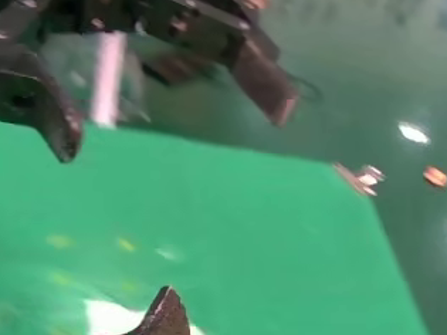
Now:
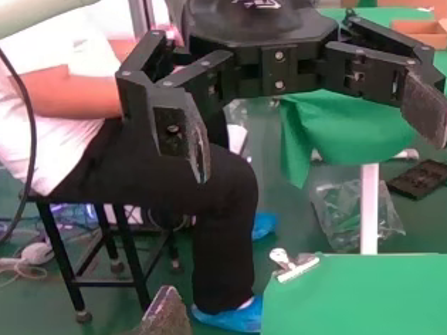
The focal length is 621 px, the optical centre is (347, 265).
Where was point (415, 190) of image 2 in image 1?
[169, 75]
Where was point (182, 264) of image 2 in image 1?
out of view
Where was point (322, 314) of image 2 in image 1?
out of view
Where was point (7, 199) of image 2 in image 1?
out of view
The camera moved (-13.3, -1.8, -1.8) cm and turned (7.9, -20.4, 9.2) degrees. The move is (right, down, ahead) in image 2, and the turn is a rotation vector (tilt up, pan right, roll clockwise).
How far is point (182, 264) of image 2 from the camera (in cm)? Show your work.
Match in image 1: out of view, so can't triangulate
Depth ≈ 206.1 cm
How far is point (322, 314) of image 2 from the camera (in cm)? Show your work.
Match in image 1: out of view, so can't triangulate
Depth ≈ 79.1 cm
